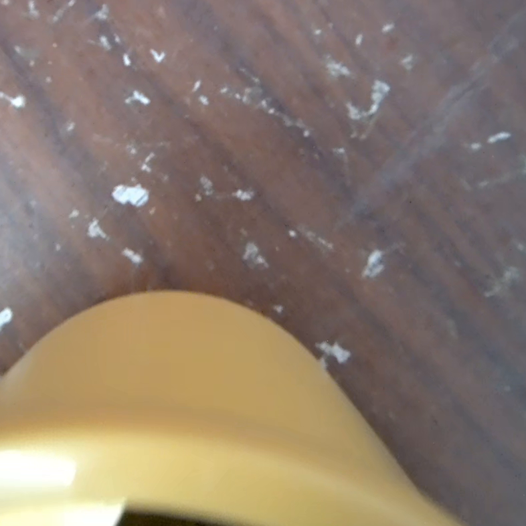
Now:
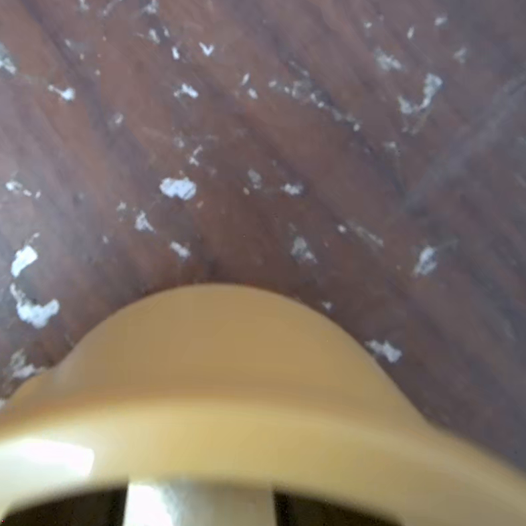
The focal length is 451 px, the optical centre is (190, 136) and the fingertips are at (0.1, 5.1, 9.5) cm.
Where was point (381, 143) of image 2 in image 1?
[330, 149]
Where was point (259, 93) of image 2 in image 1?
[211, 100]
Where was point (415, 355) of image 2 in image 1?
[364, 355]
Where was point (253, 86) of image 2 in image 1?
[204, 93]
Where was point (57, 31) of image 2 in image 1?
[6, 38]
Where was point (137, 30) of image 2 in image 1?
[88, 37]
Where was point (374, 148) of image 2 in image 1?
[323, 154]
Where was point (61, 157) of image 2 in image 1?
[13, 165]
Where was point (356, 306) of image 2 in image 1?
[306, 309]
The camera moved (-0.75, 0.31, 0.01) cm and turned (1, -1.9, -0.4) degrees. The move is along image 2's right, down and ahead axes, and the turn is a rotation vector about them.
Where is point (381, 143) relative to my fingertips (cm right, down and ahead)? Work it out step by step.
Same point in image 1: (330, 149)
Lens distortion: small
Corrected for the turn = (330, 149) rotated by (-1, 1.9, 0.4) degrees = (347, 158)
Shift in x = 347 − 381 = -34 px
Pixels from centre = 347 − 190 = 157 px
Depth = (focal length × move right − pixels from centre × move ahead) / shift = (451 × (-0.75) − 157 × 0.01) / (-34) = (-338.25 − 1.57) / (-34) = -339.82 / (-34) = 10.0 cm
Right of the camera = (x − centre x) × depth / focal length = (381 − 190) × 10.0 / 451 = 4.2 cm
Down from the camera = (y − centre y) × depth / focal length = (143 − 136) × 10.0 / 451 = 0.2 cm
Offset = (right, down, depth) − fingertips = (4.2, 0.2, 10.0) − (0.1, 5.1, 9.5) = (4.1, -4.9, 0.5) cm
Between the fingers? no
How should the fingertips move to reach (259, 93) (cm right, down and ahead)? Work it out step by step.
Same point in image 1: (211, 100)
Lens distortion: small
Corrected for the turn = (211, 100) rotated by (-1, 1.9, 0.4) degrees = (226, 108)
Shift in x = 226 − 259 = -33 px
Pixels from centre = 226 − 190 = 36 px
Depth = (focal length × move right − pixels from centre × move ahead) / shift = (451 × (-0.75) − 36 × 0.01) / (-33) = (-338.25 − 0.36) / (-33) = -338.61 / (-33) = 10.3 cm
Right of the camera = (x − centre x) × depth / focal length = (259 − 190) × 10.3 / 451 = 1.6 cm
Down from the camera = (y − centre y) × depth / focal length = (93 − 136) × 10.3 / 451 = -1.0 cm
Offset = (right, down, depth) − fingertips = (1.6, -1.0, 10.3) − (0.1, 5.1, 9.5) = (1.5, -6.1, 0.8) cm
Between the fingers? no
